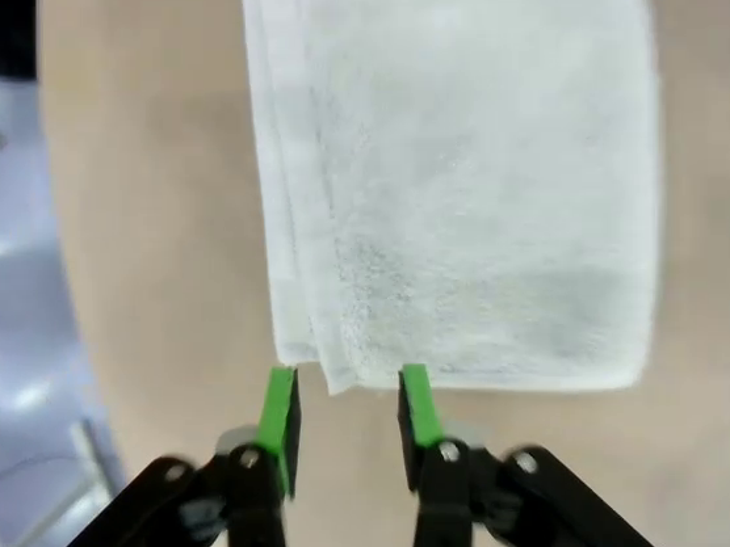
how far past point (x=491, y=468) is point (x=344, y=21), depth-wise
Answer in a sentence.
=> Point (x=344, y=21) is 3.4 inches farther back.
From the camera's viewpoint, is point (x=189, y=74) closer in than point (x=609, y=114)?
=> no
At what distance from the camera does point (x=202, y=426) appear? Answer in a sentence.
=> I'd say 10.7 inches.
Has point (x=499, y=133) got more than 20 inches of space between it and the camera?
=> no
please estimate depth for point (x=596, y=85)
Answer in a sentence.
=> It's about 6.9 inches away.
